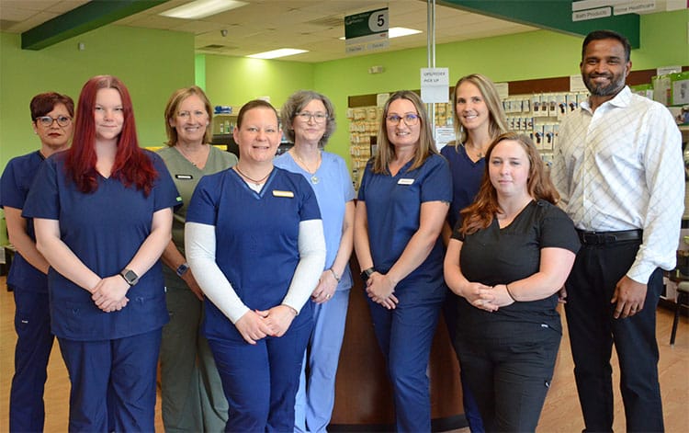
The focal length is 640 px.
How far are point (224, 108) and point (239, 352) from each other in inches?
298

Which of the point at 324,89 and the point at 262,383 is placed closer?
the point at 262,383

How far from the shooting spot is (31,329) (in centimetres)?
271

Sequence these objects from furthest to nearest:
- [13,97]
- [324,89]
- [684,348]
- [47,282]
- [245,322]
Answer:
[324,89], [13,97], [684,348], [47,282], [245,322]

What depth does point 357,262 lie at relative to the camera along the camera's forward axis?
10.2 ft

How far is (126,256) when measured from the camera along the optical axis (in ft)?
7.23

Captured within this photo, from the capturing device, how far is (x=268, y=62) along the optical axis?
476 inches

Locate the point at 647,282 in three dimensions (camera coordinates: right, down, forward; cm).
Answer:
(114, 25, 241)

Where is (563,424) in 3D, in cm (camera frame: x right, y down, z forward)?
(115, 109, 336)

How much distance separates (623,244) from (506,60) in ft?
25.2

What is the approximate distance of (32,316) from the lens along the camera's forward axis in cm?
270

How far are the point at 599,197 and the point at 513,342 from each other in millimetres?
745

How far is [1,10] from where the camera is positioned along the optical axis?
7.12m

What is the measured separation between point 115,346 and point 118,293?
0.21 metres

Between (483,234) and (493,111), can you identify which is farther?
(493,111)

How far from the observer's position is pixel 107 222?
2.16 meters

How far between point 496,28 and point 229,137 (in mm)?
5557

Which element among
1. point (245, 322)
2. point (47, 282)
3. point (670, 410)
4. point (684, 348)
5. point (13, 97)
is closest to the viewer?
point (245, 322)

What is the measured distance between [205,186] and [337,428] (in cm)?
156

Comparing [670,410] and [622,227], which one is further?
[670,410]

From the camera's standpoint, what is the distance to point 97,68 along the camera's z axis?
8.65m

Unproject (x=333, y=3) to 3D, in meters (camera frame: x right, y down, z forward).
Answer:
(-0.13, -2.50, 7.51)

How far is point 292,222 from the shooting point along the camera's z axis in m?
2.33
